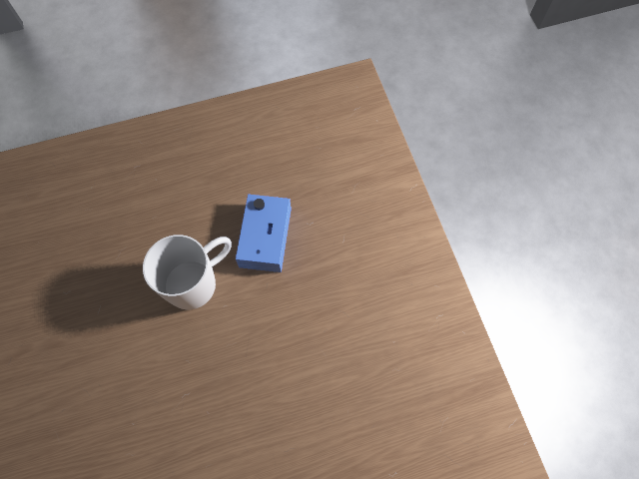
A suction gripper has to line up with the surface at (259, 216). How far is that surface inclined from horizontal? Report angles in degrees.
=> 0
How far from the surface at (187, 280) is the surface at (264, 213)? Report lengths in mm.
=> 161
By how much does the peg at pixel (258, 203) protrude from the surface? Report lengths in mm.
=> 8
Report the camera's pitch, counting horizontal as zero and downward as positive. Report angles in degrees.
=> 68
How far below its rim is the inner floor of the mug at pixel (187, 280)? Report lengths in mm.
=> 94
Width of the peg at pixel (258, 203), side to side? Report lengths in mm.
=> 17
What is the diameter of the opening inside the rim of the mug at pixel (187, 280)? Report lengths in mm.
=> 87
